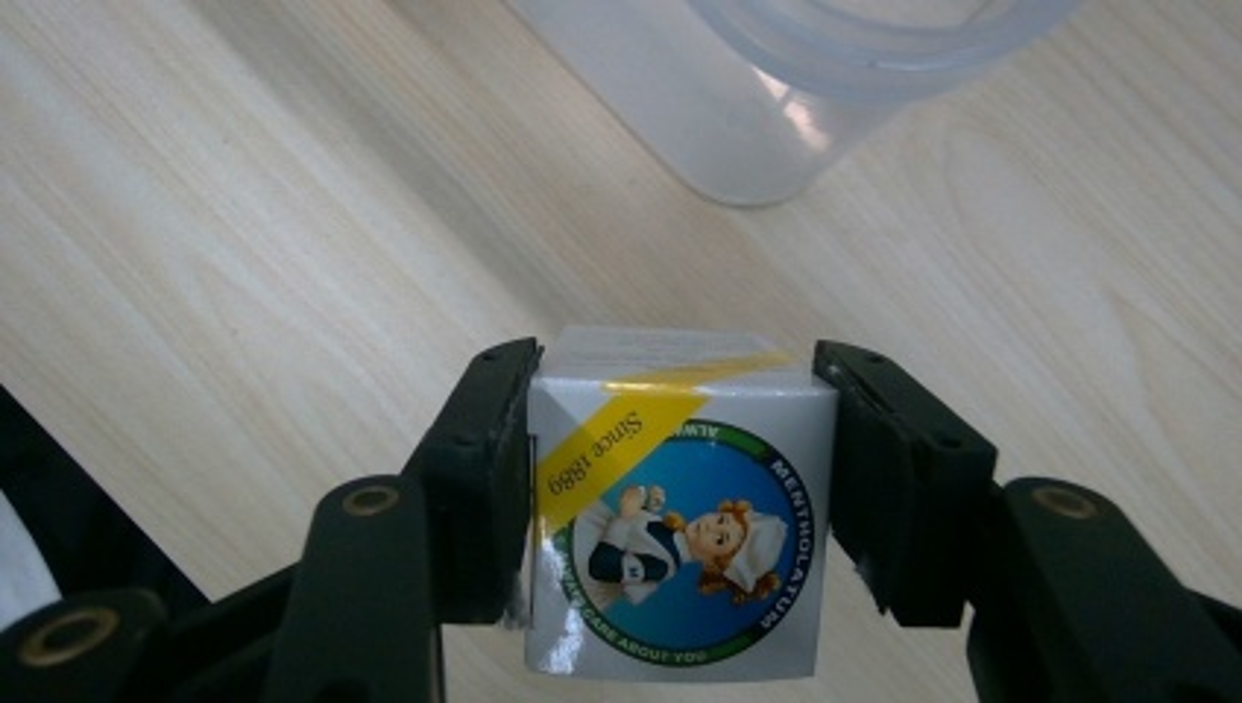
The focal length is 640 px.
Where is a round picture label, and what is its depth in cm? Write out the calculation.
Position in the image: (686, 549)
Edge pixels: (601, 637), (793, 469)
Apparent size = √((793 − 601)² + (637 − 469)²) = 255 px
Real size ≈ 3.4 cm
Depth = focal length × real size ÷ apparent size = 640 × 3.4 ÷ 255 = 8.5 cm
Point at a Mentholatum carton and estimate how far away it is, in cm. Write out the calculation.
Position in the image: (683, 417)
Edge pixels: (538, 499), (825, 512)
Apparent size = √((825 − 538)² + (512 − 499)²) = 287 px
Real size ≈ 3.8 cm
Depth = focal length × real size ÷ apparent size = 640 × 3.8 ÷ 287 = 8.5 cm
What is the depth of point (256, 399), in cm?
18.9
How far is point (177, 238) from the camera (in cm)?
18.9
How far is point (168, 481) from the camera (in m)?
0.187
